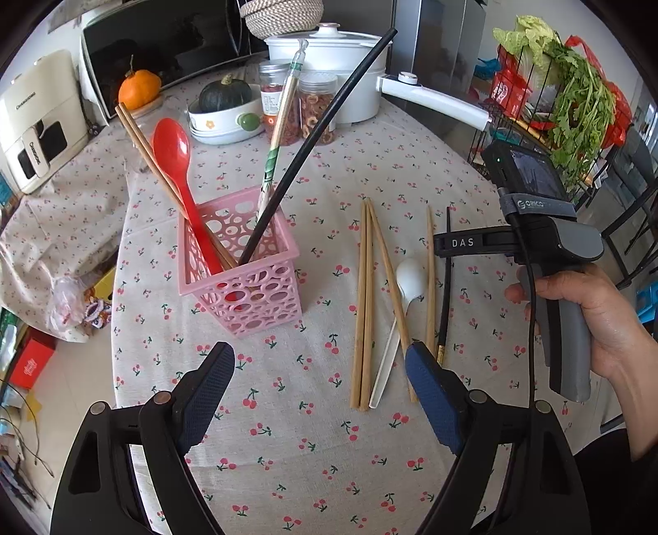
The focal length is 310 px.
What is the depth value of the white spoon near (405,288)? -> 23.8 cm
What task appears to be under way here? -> It looks like utensils are being sorted into a small basket.
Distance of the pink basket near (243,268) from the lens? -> 14.3 cm
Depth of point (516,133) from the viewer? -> 33.5 cm
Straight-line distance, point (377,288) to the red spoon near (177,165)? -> 21.1 cm
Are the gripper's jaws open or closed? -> Open
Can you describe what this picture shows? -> A hand-held gripper is over a table with a patterned cloth, where chopsticks and spoons lie near a small basket, with a pot, jars and vegetables behind.
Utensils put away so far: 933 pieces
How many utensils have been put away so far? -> 933 pieces
